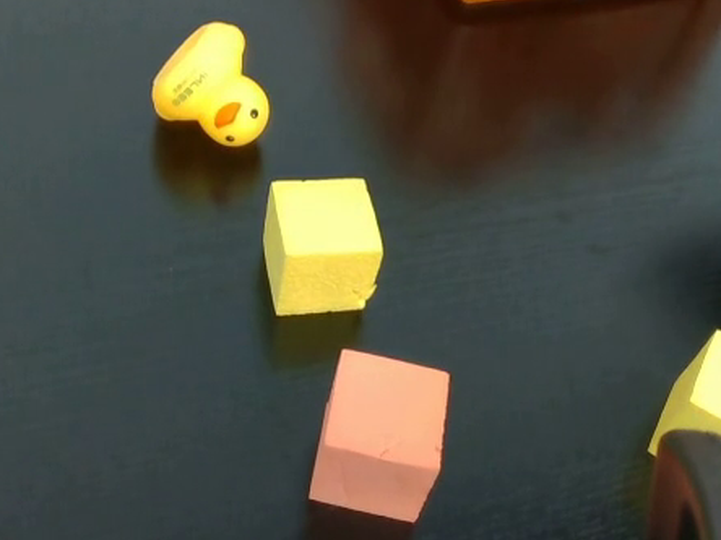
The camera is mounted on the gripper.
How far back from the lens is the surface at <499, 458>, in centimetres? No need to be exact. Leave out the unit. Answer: 34
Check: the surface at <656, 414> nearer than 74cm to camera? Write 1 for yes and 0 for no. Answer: 1
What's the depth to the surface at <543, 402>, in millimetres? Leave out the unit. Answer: 360
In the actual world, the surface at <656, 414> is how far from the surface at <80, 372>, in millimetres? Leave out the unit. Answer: 208
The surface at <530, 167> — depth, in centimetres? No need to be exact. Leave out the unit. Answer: 44
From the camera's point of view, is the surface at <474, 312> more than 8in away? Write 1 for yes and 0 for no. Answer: 1
